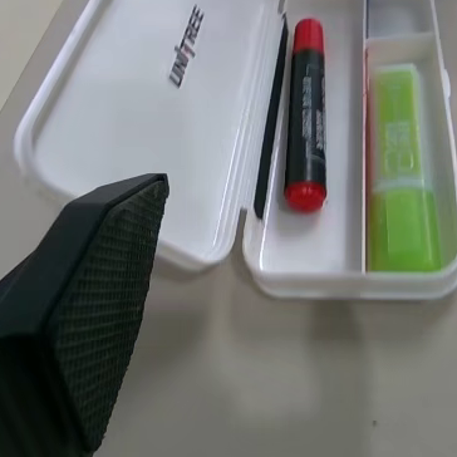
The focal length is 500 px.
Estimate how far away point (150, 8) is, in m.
0.228
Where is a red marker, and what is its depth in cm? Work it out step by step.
Pixel: (305, 113)
Edges: (289, 116), (324, 116)
Size in pixels = 324 − 289 = 35 px
Actual size ≈ 1.8 cm
Depth = focal length × actual size / size in pixels = 500 × 1.8 / 35 = 25.7 cm
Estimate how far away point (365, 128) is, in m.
0.247
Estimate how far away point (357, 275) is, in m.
0.196
